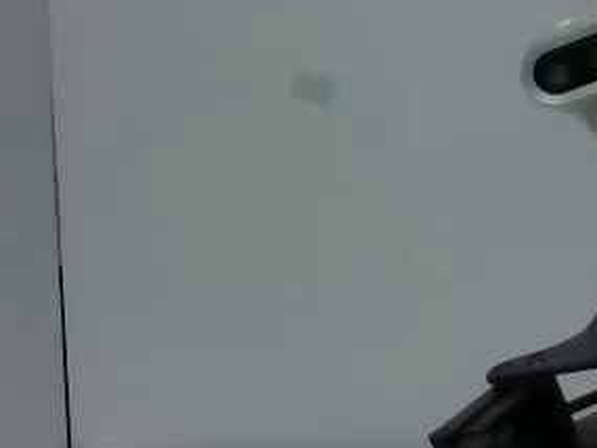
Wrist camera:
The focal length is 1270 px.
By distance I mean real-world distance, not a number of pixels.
How far from point (38, 266) is point (49, 292)?
1.0 in
quick q: point (38, 266) under 20 in from the cam?
A. No
B. Yes
A
Distance from camera to point (556, 269): does it exceed 56 in?
A. Yes
B. No
B
What's the depth of point (49, 292) in this frame?
A. 38.8 in
B. 25.9 in
C. 17.3 in
A
How far does point (524, 216) lie from the point of view of this shot?
A. 36.7 in
B. 15.0 in
C. 9.6 in
D. 23.5 in
A
Range to point (438, 411)?
A. 37.6 in
B. 23.7 in
A
